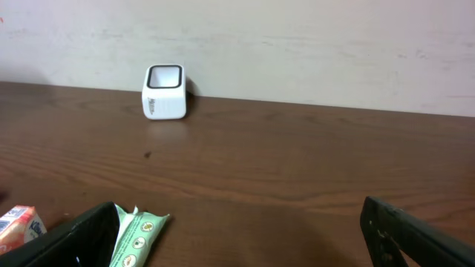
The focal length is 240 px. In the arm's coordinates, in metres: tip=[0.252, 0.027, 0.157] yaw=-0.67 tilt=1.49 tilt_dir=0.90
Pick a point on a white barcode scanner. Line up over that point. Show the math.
White barcode scanner: at (164, 91)
Spot straight below the gripper: below the picture
Offset right in the picture ≈ -0.146 m
Offset up in the picture ≈ 0.398 m
Picture right, in the arm's axes = (cos(yaw), sin(yaw)) = (cos(-0.67), sin(-0.67)) = (0.784, -0.621)
Picture up, in the arm's axes = (-sin(yaw), cos(yaw)) = (0.621, 0.784)
Move = offset right × picture right + offset up × picture up = -0.146 × (0.784, -0.621) + 0.398 × (0.621, 0.784) = (0.133, 0.403) m
Goal = tip + move = (0.252, 0.027) + (0.133, 0.403) = (0.385, 0.430) m
Length of the move = √(0.133² + 0.403²) = 0.424 m
Lined up to begin with (within 0.02 m)? 0.424 ≥ 0.02, so no
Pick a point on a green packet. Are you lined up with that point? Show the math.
Green packet: at (141, 226)
Spot straight below the gripper: below the picture
Offset right in the picture ≈ -0.100 m
Offset up in the picture ≈ 0.107 m
Picture right, in the arm's axes = (cos(yaw), sin(yaw)) = (cos(-0.67), sin(-0.67)) = (0.784, -0.621)
Picture up, in the arm's axes = (-sin(yaw), cos(yaw)) = (0.621, 0.784)
Move = offset right × picture right + offset up × picture up = -0.100 × (0.784, -0.621) + 0.107 × (0.621, 0.784) = (-0.012, 0.146) m
Goal = tip + move = (0.252, 0.027) + (-0.012, 0.146) = (0.240, 0.173) m
Length of the move = √((-0.012)² + 0.146²) = 0.146 m
Lined up (within 0.02 m)? 0.146 ≥ 0.02, so no
